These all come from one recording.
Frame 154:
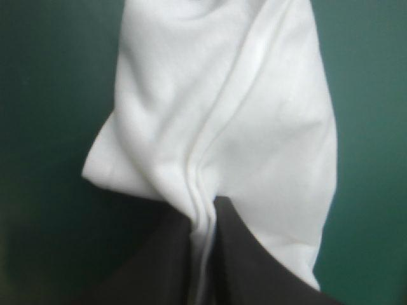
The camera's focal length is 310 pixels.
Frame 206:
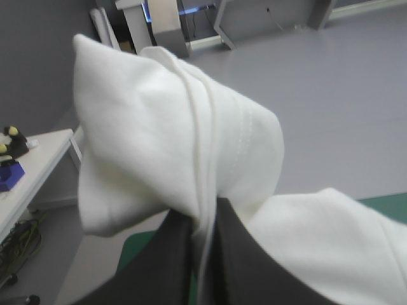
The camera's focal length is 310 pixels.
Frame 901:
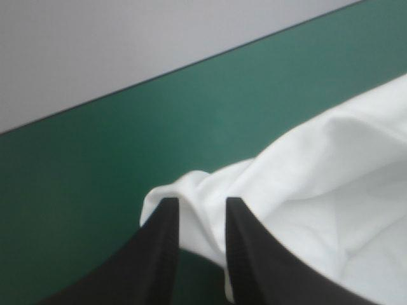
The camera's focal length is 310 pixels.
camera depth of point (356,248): 0.21 m
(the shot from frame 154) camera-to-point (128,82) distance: 0.11 m
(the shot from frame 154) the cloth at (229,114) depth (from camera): 0.12 m
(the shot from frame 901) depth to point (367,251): 0.21 m
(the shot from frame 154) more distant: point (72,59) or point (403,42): point (403,42)
